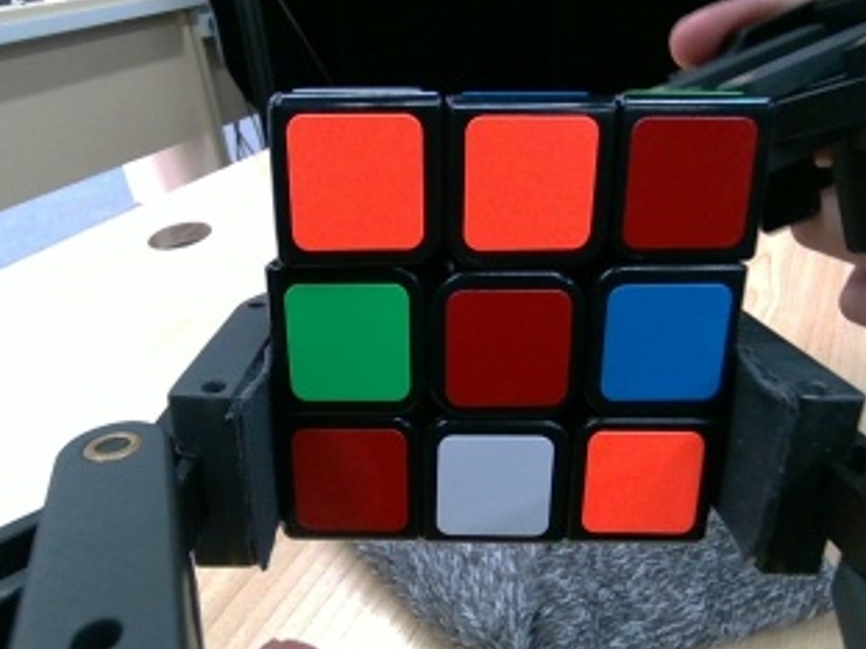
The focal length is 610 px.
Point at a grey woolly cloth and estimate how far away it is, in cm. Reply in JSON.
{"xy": [524, 597], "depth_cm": 18.0}
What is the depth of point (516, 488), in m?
0.086
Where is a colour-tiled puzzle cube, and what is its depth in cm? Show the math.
Position in the image: (516, 229)
Endpoints: (273, 312), (735, 318)
Size in pixels = sqrt((735 - 273)**2 + (318 - 312)**2) = 462 px
Real size ~ 6.2 cm
Depth = focal length * real size / size in pixels = 610 * 6.2 / 462 = 8.2 cm
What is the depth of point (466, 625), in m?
0.176
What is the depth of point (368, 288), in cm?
8.1
